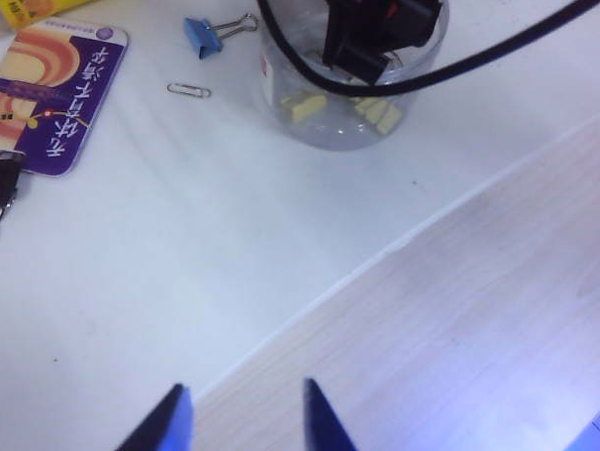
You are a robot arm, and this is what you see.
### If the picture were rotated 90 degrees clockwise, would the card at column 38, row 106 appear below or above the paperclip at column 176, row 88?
above

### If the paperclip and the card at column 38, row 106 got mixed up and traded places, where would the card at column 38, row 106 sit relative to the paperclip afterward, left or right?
right

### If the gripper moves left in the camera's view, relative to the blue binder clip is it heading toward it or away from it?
toward it

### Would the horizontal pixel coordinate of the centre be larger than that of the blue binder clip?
yes

